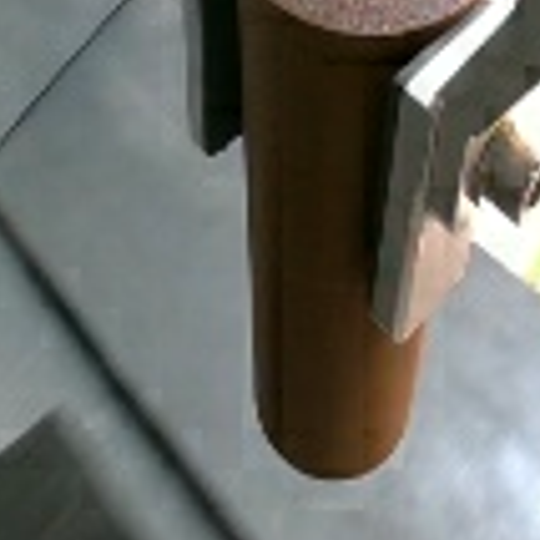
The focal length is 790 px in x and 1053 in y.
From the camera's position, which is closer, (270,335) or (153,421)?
(270,335)

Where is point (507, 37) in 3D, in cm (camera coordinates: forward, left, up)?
(10.0, -3.0, 2.2)

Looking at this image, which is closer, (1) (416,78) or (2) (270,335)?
(1) (416,78)

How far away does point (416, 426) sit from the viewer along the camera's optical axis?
1.165ft

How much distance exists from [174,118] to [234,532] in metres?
0.236

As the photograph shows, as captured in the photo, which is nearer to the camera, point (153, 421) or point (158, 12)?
point (153, 421)

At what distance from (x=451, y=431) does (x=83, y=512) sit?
0.205 m

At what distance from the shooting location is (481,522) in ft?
1.065

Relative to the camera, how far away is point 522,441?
1.154ft

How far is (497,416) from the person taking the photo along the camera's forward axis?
0.360m

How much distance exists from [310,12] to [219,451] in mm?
246

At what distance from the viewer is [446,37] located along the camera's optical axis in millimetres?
113

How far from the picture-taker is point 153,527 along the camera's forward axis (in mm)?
298

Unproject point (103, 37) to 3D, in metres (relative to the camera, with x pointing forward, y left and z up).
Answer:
(0.556, 0.115, 0.119)

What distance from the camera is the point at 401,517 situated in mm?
325

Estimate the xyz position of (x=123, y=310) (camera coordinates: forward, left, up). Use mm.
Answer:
(394, 73, -15)

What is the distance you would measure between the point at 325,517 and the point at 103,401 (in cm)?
11.2

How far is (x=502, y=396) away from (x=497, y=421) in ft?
0.043

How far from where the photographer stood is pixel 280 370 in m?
0.165

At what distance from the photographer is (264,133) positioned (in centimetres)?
13.2

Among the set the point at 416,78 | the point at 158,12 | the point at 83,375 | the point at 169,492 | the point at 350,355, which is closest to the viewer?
the point at 416,78

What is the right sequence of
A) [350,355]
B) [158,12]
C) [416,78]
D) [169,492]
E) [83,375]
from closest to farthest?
1. [416,78]
2. [350,355]
3. [169,492]
4. [83,375]
5. [158,12]

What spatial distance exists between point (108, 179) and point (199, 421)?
15.2 cm
